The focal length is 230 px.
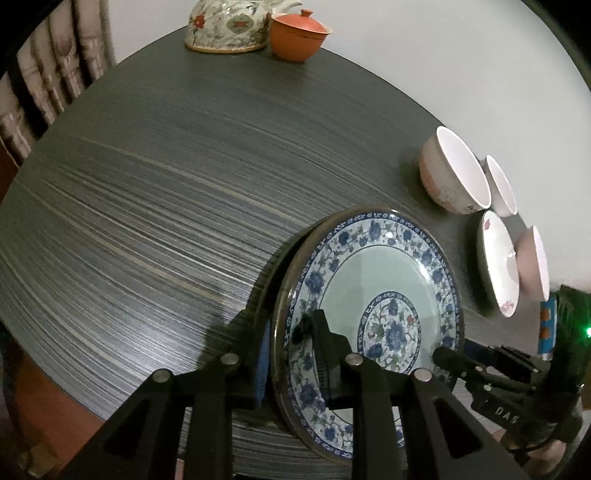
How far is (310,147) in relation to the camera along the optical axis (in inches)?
7.62

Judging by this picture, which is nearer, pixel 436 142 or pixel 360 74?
pixel 436 142

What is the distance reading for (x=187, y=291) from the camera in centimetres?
13.3

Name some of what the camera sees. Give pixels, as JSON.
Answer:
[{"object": "orange lidded cup", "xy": [297, 35]}]

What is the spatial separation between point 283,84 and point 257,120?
83 mm

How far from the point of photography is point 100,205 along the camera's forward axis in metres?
0.126

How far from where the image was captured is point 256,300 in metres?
0.145

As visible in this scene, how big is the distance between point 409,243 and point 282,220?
0.107 metres

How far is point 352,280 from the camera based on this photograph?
0.154 meters

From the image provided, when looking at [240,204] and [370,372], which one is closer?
[370,372]

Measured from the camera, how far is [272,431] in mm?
122

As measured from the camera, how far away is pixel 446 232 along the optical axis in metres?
0.226

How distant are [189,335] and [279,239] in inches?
3.52

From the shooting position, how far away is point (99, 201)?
126mm

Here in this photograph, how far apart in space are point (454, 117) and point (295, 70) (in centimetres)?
32.9

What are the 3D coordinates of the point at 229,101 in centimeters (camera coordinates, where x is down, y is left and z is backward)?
(-15.5, 6.0, -18.2)

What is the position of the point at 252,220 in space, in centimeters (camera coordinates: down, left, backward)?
(-2.6, 2.6, -15.9)

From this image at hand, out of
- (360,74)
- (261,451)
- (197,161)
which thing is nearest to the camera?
(261,451)
